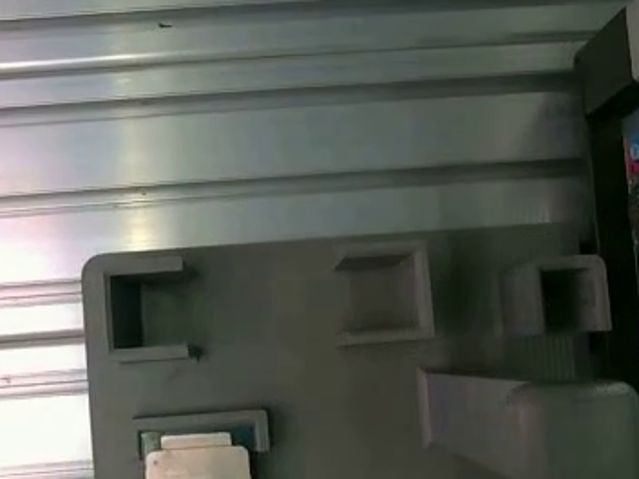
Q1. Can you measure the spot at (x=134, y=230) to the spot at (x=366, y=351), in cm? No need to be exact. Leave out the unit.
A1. 11

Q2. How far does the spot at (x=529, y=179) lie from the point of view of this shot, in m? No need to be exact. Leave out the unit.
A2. 0.33

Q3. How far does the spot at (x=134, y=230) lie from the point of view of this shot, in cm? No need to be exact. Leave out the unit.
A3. 31

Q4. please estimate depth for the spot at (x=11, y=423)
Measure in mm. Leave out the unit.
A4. 296

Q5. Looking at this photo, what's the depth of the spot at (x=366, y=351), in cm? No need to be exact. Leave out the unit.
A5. 31

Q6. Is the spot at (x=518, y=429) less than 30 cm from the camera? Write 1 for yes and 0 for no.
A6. 1

